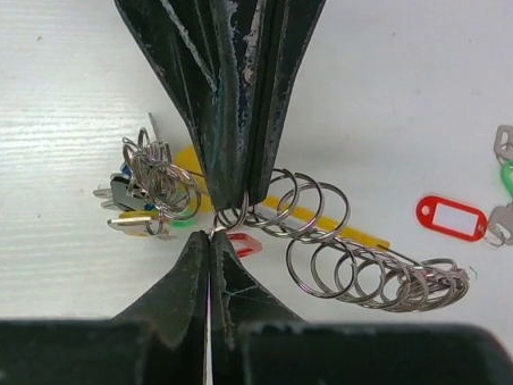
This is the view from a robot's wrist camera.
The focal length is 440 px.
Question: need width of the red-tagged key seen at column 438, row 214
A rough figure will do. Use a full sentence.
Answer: Side to side, the width of the red-tagged key seen at column 438, row 214 is about 2cm.

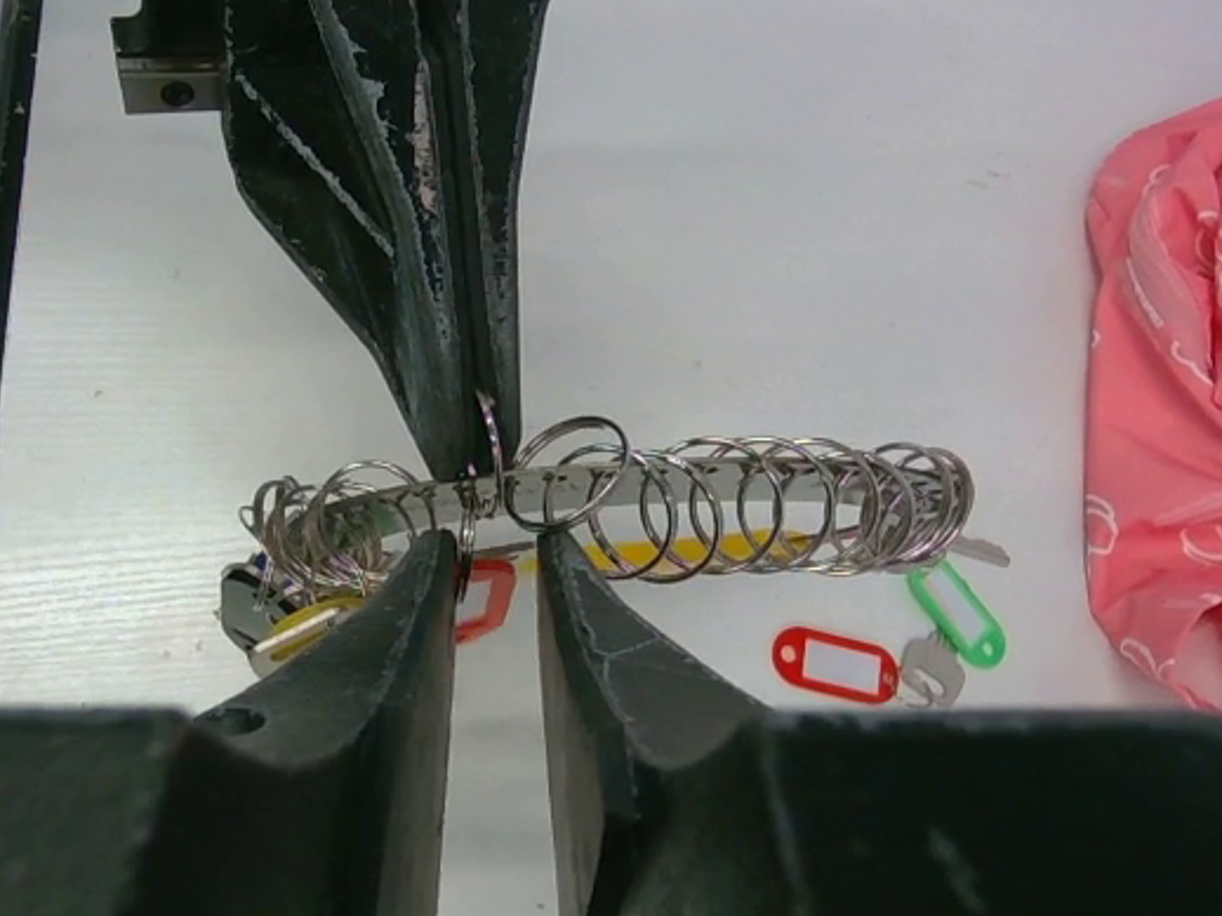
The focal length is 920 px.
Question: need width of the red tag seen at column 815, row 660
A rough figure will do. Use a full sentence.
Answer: Side to side, the width of the red tag seen at column 815, row 660 is about 2cm.

